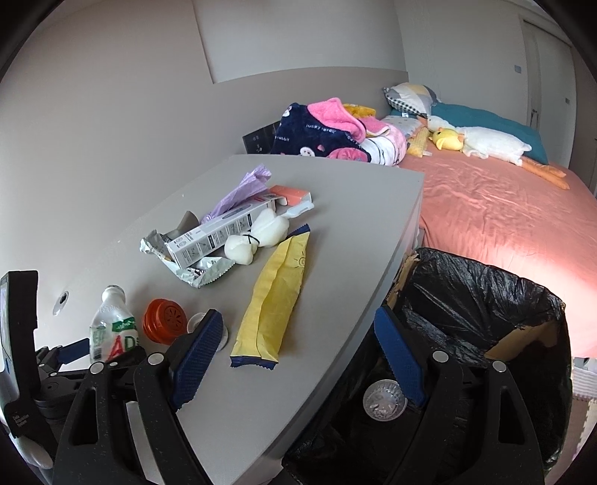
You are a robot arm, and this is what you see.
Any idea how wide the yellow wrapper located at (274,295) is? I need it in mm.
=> 37 mm
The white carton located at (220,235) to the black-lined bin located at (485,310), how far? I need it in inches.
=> 16.7 in
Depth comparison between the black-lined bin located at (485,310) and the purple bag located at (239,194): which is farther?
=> The black-lined bin
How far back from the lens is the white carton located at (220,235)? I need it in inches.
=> 9.9 in
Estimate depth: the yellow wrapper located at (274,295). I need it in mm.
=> 183 mm
